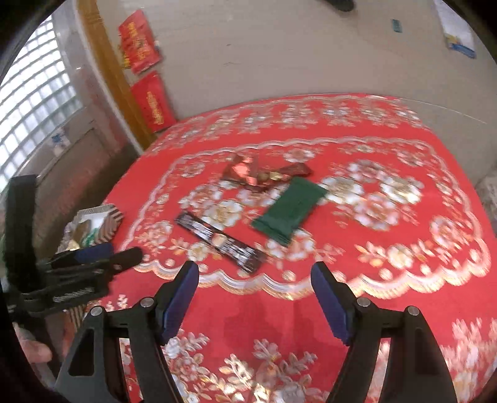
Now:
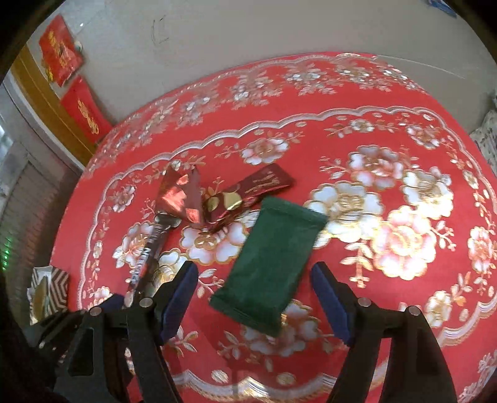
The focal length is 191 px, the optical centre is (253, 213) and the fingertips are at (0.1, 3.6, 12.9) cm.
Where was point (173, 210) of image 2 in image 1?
[237, 177]
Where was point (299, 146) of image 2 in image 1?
[320, 156]
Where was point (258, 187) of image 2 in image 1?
[291, 171]
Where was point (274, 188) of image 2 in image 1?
[300, 173]
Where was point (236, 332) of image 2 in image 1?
[261, 242]
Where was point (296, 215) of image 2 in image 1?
[310, 187]
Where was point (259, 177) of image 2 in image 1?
[292, 167]
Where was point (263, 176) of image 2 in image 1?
[295, 167]
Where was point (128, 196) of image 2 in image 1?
[197, 169]
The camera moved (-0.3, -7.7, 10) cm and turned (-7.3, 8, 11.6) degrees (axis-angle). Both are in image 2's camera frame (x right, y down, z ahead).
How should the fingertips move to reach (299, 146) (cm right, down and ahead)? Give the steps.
In image 1: (320, 156)
Lens distortion: too large to triangulate
Depth ≈ 18.2 cm
Right of the camera ≈ 4.7 cm
Down from the camera ≈ -6.8 cm
From the fingertips = (right, down, depth) - fingertips = (4.7, -6.8, 18.2) - (0.1, 3.6, 12.9) = (4.6, -10.4, 5.3) cm
If I closed now, would that point be between the fingertips? no
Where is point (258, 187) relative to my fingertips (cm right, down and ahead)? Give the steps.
In image 1: (291, 171)
Lens distortion: small
Corrected for the turn = (291, 171) rotated by (7.3, -8, -11.6) degrees = (253, 141)
Disparity in y = 141 - 187 = -46 px
Pixels from centre = 141 - 213 = -72 px
Depth = (focal length · move down - pixels from centre · move ahead) / disparity = (191 · (-7.7) - (-72) · 10) / (-46) = (-1470.7 - (-720)) / (-46) = -750.7 / (-46) = 16.3 cm
Right of the camera = (x - centre x) · depth / focal length = (258 - 253) · 16.3 / 191 = 0.4 cm
Down from the camera = (y - centre y) · depth / focal length = (187 - 213) · 16.3 / 191 = -2.2 cm
From the fingertips = (right, down, depth) - fingertips = (0.4, -2.2, 16.3) - (0.1, 3.6, 12.9) = (0.3, -5.8, 3.4) cm
If I closed now, would that point be between the fingertips? no
